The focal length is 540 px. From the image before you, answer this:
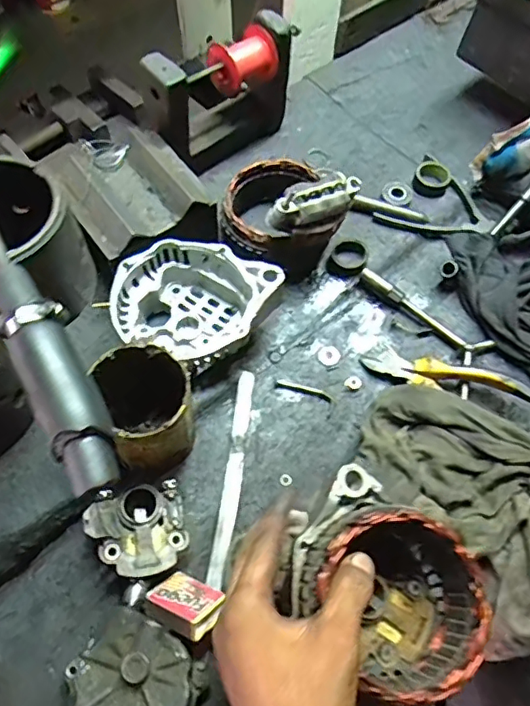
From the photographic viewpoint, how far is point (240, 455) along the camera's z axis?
48.7 centimetres

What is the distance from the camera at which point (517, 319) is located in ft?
1.753

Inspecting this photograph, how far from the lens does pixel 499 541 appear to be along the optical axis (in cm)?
43.3

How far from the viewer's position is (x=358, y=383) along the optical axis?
522 millimetres

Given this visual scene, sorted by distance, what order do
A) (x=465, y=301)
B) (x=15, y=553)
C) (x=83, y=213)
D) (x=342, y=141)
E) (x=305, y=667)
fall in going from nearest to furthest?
(x=305, y=667) < (x=15, y=553) < (x=83, y=213) < (x=465, y=301) < (x=342, y=141)

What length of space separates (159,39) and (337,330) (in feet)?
2.689

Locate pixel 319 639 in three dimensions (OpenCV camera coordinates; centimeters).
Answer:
(3.0, 15.6, 29.6)

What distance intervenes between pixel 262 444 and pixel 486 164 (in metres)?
0.402

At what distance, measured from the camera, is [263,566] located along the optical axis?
0.341 meters

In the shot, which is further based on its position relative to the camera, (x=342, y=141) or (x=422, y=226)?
(x=342, y=141)

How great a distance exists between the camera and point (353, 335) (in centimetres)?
55.2

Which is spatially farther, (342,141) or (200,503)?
(342,141)

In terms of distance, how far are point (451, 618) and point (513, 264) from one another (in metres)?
0.375

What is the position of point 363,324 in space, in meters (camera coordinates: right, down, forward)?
(0.102, -0.030, 0.560)

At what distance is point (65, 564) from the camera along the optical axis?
445 millimetres

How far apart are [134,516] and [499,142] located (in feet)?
1.740

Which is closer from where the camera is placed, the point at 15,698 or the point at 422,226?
the point at 15,698

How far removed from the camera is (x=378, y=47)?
2.499 feet

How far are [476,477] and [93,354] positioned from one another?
36.7 cm

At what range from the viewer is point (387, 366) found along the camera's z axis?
20.75 inches

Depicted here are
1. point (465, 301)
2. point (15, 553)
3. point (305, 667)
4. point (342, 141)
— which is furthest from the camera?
point (342, 141)

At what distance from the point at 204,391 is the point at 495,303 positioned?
30.1cm

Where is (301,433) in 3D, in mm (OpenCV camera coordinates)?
(34, 75, 504)
